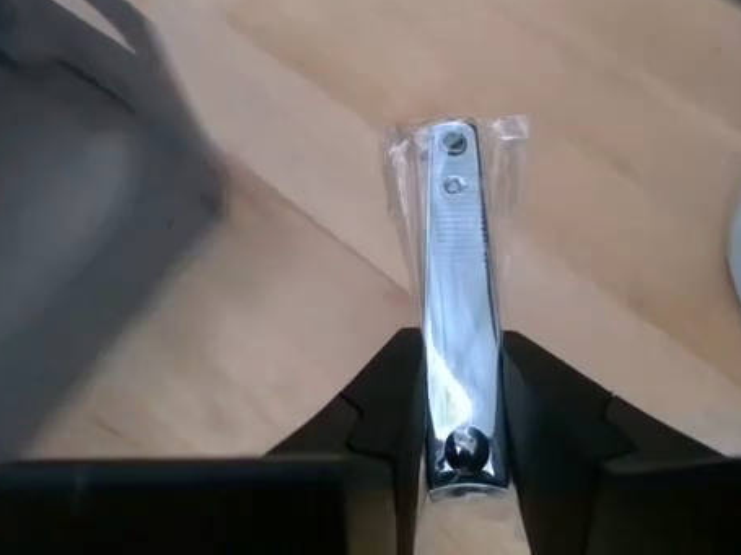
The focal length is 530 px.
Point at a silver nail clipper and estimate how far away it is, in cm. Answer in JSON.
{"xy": [464, 450], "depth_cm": 8.7}
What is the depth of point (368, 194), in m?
0.211
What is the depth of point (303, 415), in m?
0.189
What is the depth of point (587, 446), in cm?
6.1
